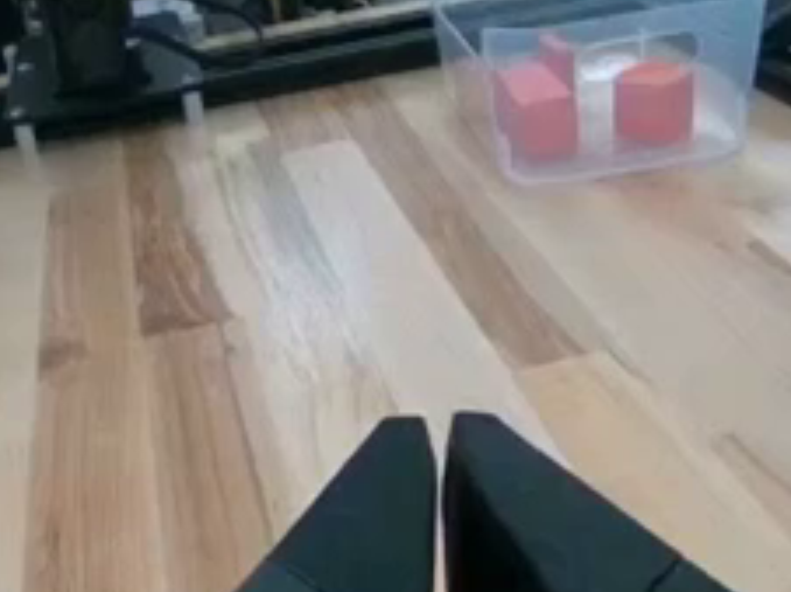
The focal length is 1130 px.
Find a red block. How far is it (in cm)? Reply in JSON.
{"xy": [537, 110], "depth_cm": 54.8}
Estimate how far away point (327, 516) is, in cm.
8.2
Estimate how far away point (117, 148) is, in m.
0.69
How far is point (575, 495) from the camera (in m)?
0.09
